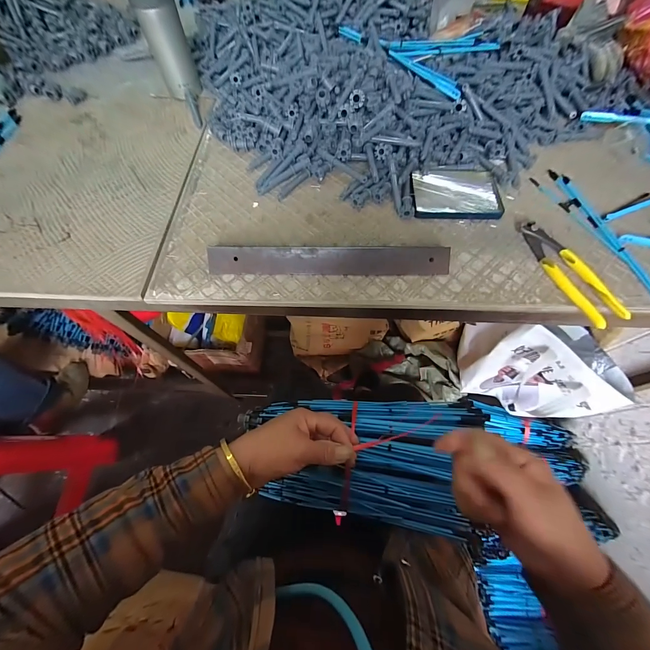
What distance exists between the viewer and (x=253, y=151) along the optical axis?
502mm

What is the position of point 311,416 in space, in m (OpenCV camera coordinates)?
(-0.014, 0.095, 0.301)

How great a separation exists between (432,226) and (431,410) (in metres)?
0.262

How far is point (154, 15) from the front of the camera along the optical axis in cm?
47.0

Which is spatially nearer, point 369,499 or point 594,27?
point 369,499

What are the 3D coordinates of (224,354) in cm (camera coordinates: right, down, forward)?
(-32.6, 9.4, 93.5)

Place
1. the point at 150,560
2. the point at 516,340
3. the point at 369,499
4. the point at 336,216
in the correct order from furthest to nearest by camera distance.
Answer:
the point at 516,340 → the point at 336,216 → the point at 369,499 → the point at 150,560

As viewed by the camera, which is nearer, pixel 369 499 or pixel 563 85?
pixel 369 499

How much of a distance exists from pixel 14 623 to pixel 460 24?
0.963 meters

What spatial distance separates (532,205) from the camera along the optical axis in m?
0.439

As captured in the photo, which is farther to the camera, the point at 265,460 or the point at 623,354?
the point at 623,354

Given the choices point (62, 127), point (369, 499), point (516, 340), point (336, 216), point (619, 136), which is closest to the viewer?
point (369, 499)

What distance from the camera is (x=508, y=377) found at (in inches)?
29.66

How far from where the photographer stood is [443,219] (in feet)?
1.403

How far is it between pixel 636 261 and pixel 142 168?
74.2cm

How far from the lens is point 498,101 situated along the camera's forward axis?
49.0 cm

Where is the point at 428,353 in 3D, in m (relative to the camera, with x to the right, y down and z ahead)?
(0.331, 0.092, 0.924)

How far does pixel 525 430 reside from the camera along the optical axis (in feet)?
2.709

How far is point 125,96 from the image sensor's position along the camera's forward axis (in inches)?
22.48

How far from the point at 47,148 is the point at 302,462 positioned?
2.224ft

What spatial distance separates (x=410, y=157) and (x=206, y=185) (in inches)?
12.93

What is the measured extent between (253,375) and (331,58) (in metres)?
0.873

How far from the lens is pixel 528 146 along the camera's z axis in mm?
488
